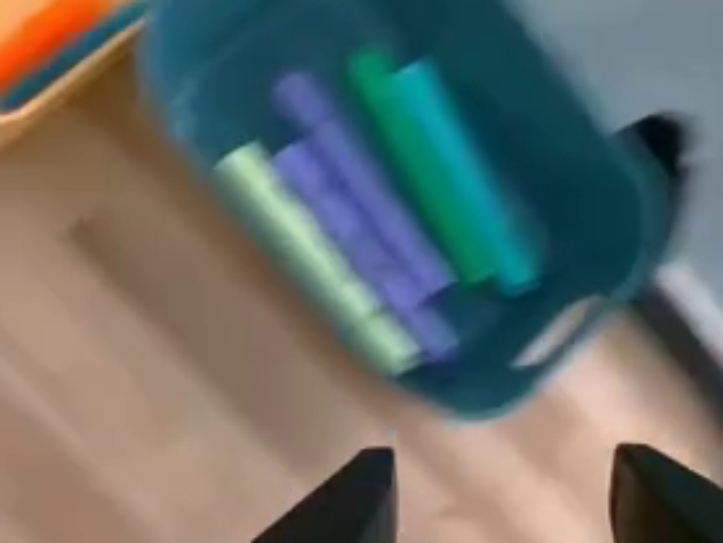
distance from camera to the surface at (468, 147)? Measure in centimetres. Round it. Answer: Somewhere near 41 centimetres.
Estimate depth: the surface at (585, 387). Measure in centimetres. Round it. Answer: I'd say 43 centimetres.
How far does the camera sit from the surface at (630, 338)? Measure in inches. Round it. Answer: It's roughly 18 inches from the lens.
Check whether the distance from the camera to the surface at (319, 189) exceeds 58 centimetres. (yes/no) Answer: No.
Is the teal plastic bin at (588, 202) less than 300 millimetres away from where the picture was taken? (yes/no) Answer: No.
